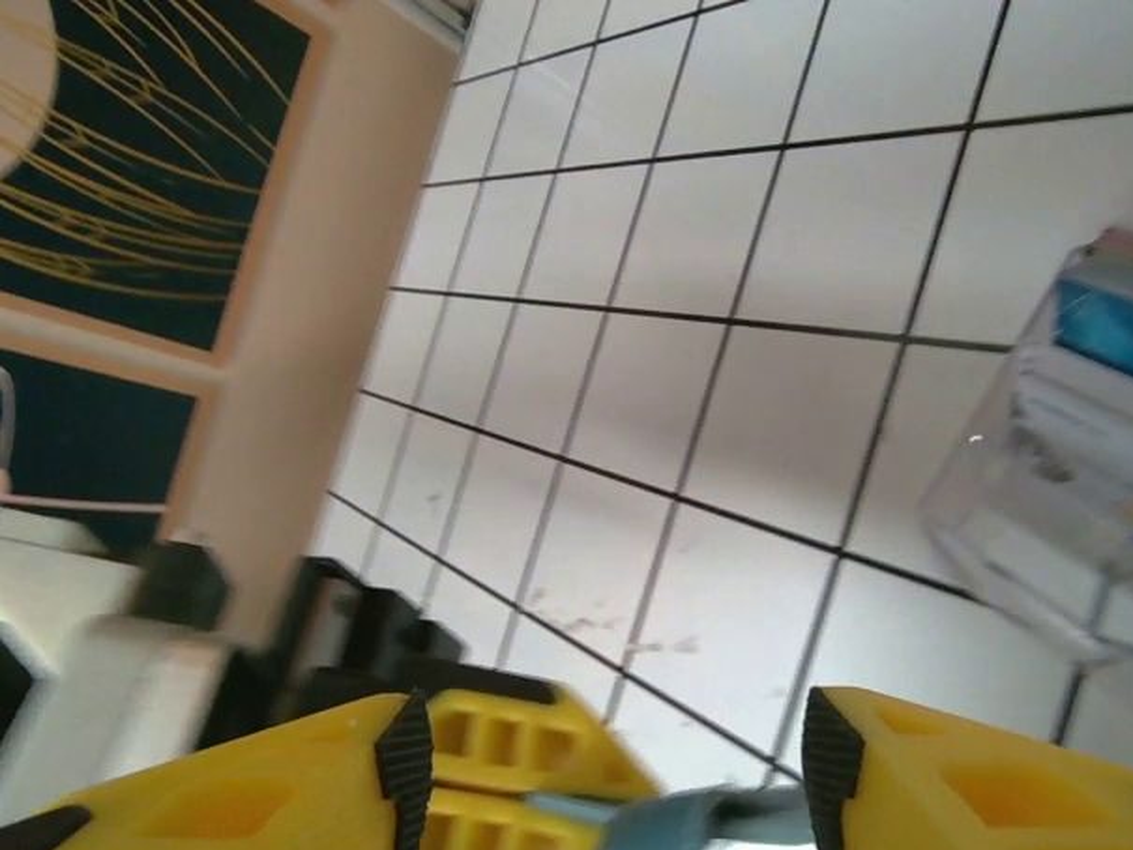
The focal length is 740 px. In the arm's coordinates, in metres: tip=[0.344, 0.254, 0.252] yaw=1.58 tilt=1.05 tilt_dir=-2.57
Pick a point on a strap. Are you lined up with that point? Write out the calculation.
Strap: pixel (656, 841)
Spot straight below the gripper: (1084, 726)
Error right in the picture: about -0.027 m
Error up in the picture: about -0.019 m
Picture right, in the arm's axes = (cos(yaw), sin(yaw)) = (cos(1.58), sin(1.58)) = (-0.009, 1.000)
Picture up, in the arm's axes = (-sin(yaw), cos(yaw)) = (-1.000, -0.009)
Move = error right * picture right + error up * picture up = -0.027 * (-0.009, 1.000) + (-0.019) * (-1.000, -0.009) = (0.019, -0.027) m
New position = tip + move = (0.344, 0.254) + (0.019, -0.027) = (0.363, 0.227) m
Length of the move = sqrt(0.019^2 + (-0.027)^2) = 0.033 m
Lined up (within 0.02 m)? 0.033 >= 0.02, so no
